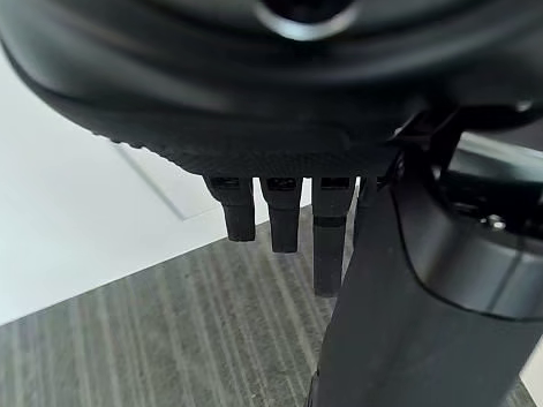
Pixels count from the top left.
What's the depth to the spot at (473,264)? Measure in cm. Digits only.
4.9

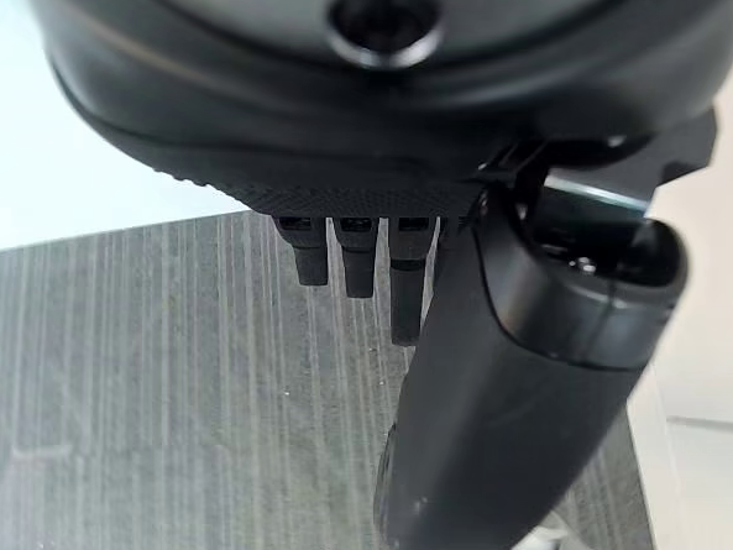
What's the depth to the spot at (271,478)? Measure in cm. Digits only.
60.7

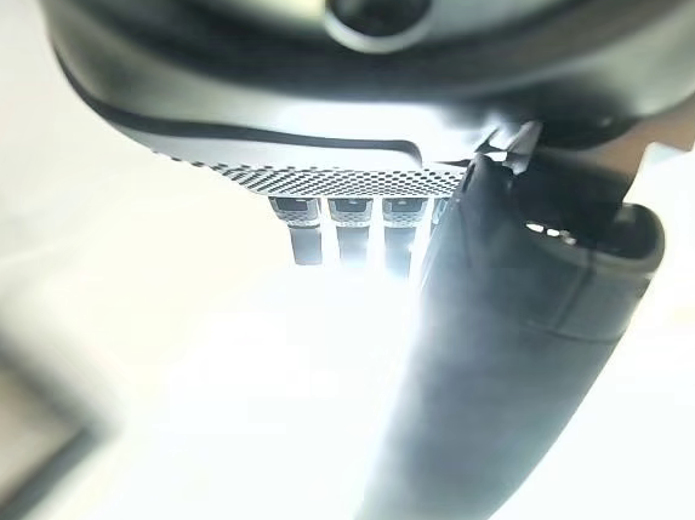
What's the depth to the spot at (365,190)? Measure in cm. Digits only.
9.7

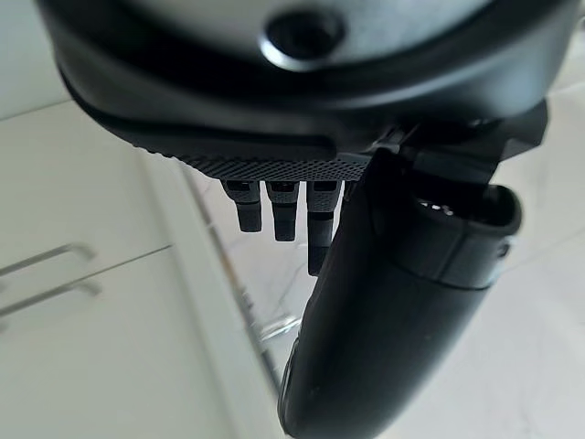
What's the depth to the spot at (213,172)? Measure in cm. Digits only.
10.3

